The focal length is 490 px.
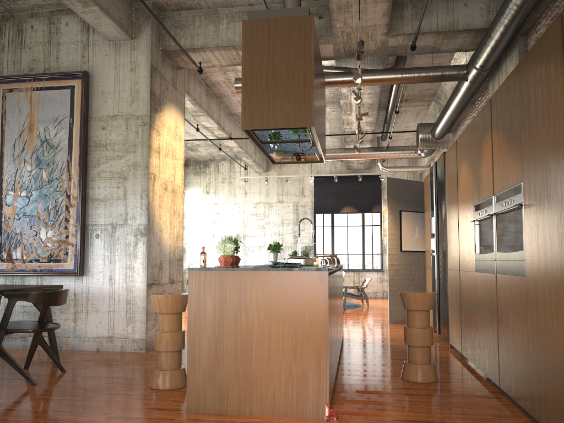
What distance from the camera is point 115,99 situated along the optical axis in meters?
7.43

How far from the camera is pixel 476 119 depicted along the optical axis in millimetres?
5619

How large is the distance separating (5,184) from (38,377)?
345cm

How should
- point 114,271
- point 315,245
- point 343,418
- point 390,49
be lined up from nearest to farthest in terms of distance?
point 343,418
point 114,271
point 390,49
point 315,245

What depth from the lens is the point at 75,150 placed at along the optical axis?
7411 millimetres

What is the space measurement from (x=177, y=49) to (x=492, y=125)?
5014mm

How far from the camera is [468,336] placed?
6.16m

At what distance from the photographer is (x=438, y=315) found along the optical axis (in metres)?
8.29

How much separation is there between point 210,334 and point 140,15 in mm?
5465

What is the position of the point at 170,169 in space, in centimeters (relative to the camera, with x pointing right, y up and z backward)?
(-186, 96, -813)

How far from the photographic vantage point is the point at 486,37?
6.64m

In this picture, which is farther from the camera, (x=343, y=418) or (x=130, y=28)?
(x=130, y=28)

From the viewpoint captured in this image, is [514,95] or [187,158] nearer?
[514,95]

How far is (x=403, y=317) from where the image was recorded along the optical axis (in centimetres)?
1054

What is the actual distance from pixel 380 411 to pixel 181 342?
2.15 metres

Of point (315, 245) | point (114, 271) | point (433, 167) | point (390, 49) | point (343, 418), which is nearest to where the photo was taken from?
point (343, 418)

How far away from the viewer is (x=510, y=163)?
14.5 ft

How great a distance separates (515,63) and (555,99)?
3.79 m

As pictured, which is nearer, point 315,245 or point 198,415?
point 198,415

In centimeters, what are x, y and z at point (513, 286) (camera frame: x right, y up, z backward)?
(207, -53, -436)

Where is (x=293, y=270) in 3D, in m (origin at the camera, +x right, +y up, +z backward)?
(0.10, -0.37, -4.20)

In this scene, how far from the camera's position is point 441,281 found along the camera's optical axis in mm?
7999

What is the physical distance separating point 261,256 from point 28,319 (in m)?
11.3
